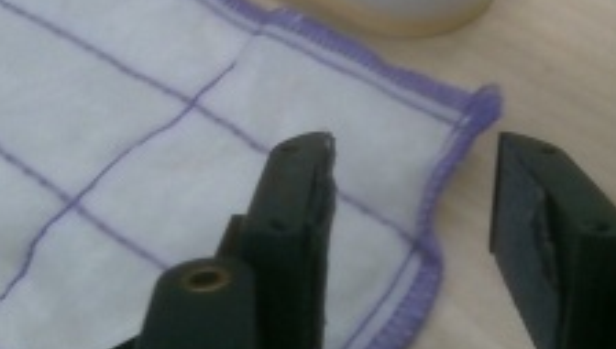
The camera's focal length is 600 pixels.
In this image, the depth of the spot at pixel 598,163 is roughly 16.9 centimetres.
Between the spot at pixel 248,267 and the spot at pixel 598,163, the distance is 13.3 centimetres.
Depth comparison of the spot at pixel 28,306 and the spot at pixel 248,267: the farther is the spot at pixel 28,306.
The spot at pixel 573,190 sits 8.0 centimetres from the camera.
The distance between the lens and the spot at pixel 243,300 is 6.7 centimetres.
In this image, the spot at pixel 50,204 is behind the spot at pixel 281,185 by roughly 9.3 centimetres.
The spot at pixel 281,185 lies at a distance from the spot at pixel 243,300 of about 2.4 centimetres.
